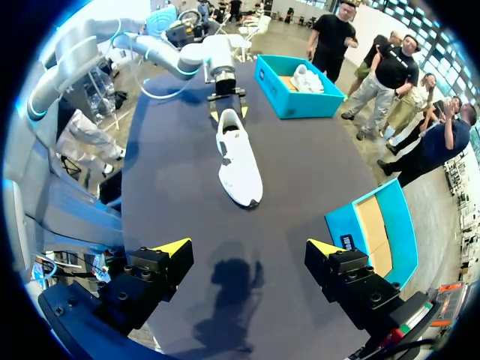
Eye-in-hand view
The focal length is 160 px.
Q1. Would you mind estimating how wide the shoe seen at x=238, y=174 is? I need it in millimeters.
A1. about 89 millimeters

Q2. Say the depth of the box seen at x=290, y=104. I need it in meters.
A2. about 0.529 meters

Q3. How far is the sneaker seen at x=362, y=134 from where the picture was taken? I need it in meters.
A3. about 1.669 meters

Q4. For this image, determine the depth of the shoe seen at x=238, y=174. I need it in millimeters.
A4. about 406 millimeters

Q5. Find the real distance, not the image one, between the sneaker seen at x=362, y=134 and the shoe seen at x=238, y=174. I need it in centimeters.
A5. about 210.4 centimeters

